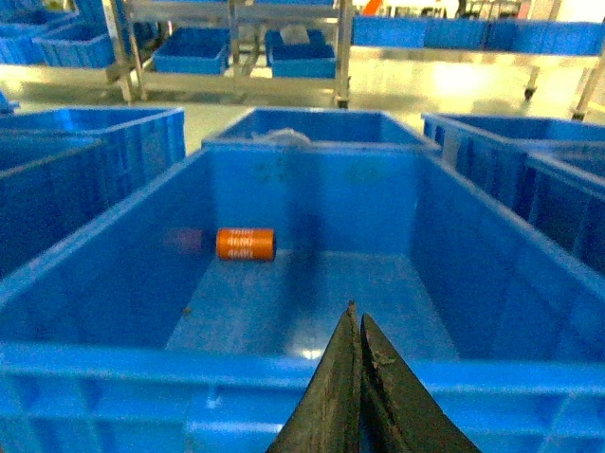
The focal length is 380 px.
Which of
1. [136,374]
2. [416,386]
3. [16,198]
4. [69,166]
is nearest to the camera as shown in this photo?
[416,386]

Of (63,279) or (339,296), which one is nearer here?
(63,279)

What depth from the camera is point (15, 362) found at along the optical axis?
0.14 metres

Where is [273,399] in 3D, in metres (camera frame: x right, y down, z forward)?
(-0.011, 0.068, 0.148)

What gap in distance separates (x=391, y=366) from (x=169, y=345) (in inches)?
14.05

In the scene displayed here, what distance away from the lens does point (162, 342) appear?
1.247ft

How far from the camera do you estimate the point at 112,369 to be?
141 millimetres

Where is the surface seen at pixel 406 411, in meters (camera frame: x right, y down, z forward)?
(0.019, 0.034, 0.069)

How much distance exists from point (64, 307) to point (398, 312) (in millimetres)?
343

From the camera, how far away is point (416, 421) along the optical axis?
2.64 inches

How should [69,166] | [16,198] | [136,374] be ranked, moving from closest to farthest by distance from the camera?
[136,374] → [16,198] → [69,166]

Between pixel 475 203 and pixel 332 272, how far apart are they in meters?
0.23

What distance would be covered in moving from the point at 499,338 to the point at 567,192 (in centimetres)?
27.1

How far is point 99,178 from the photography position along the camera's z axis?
562 millimetres

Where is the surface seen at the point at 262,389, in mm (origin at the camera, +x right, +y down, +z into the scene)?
(-16, 63, 147)

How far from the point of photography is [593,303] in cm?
19.9

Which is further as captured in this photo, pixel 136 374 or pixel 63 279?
pixel 63 279

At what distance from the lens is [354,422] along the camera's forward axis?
2.61 inches

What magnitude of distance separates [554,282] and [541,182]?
34.3 centimetres

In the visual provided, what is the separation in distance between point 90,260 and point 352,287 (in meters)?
0.33

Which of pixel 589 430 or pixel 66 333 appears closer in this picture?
pixel 589 430

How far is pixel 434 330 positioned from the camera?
41.5 centimetres

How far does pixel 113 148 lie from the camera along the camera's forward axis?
64.1 cm
